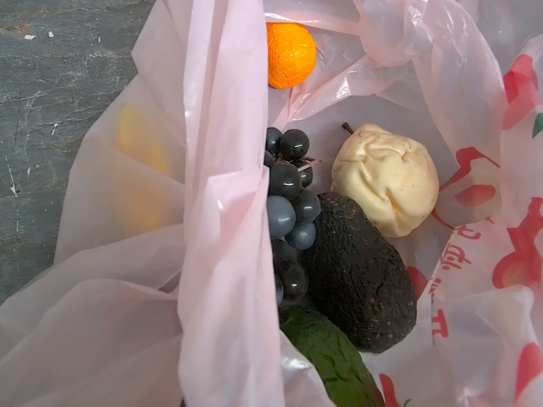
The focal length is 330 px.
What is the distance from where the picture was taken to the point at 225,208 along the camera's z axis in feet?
0.256

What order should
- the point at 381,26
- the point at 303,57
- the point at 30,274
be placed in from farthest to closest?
the point at 303,57
the point at 381,26
the point at 30,274

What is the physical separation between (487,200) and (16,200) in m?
0.276

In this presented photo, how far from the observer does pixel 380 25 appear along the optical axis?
0.715 feet

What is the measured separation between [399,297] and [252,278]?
13.4 centimetres

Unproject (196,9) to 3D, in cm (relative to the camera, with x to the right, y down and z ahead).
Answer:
(-2.1, -5.1, 8.5)

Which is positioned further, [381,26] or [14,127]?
[381,26]

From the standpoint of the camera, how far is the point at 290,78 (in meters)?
0.255

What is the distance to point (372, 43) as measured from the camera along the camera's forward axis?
0.229m

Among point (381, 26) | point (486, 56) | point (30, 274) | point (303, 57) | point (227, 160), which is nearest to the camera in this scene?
point (227, 160)

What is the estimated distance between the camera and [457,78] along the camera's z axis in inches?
8.38

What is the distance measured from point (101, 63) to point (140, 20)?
0.190ft

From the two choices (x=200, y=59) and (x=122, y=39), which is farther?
(x=122, y=39)

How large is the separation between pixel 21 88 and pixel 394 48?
25.0 centimetres

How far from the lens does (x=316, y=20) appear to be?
237 mm

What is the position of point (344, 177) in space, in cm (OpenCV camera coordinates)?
(4.6, -1.8, 22.7)

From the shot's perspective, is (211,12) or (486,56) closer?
(211,12)

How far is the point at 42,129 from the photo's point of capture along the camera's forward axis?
0.189 metres

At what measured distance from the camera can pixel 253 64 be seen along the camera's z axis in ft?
0.291

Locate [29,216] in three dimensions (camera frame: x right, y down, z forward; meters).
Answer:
(-0.135, 0.007, 0.171)

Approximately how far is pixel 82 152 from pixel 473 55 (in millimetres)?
237

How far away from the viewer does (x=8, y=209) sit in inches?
6.59
